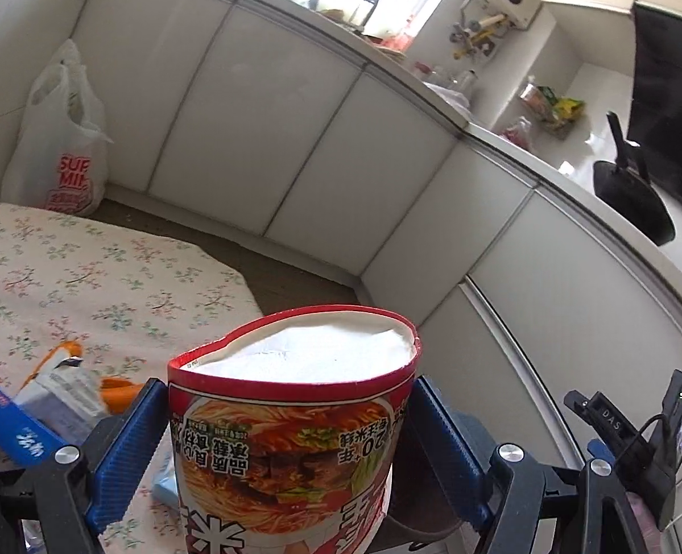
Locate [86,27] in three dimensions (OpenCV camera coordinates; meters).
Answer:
(-0.633, -0.686, 0.561)

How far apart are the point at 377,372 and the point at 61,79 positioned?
87.3cm

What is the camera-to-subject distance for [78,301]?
0.338m

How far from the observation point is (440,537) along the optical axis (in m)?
0.344

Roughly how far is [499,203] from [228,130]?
76.4 centimetres

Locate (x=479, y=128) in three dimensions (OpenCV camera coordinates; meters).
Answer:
(0.448, -0.462, 0.978)

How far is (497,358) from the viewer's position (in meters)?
0.736

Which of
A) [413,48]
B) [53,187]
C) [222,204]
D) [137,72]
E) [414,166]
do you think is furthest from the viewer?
[413,48]

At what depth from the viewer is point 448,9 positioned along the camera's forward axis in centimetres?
122.7

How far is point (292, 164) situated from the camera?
0.997 m

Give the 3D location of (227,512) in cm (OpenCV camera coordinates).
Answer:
(-2.8, 6.4, 7.6)

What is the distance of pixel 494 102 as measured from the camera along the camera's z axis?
133.9 cm

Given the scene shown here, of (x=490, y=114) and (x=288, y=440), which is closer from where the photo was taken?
(x=288, y=440)

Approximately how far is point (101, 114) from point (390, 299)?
1019 millimetres

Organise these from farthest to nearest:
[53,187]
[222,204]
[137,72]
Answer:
[222,204] → [137,72] → [53,187]

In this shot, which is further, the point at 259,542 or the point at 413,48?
the point at 413,48

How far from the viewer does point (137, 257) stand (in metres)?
0.462

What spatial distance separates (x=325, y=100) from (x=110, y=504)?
1015 mm

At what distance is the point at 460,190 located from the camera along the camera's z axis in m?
1.014

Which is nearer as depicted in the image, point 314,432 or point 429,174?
point 314,432

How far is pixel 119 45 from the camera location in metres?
0.633

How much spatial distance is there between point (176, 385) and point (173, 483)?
231 millimetres

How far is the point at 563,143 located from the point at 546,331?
1.107 meters
